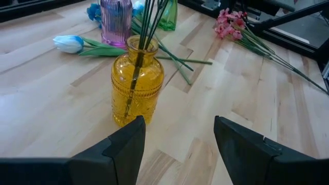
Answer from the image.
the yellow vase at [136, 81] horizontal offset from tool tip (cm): left: 4.4
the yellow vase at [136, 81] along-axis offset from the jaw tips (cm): 8.5
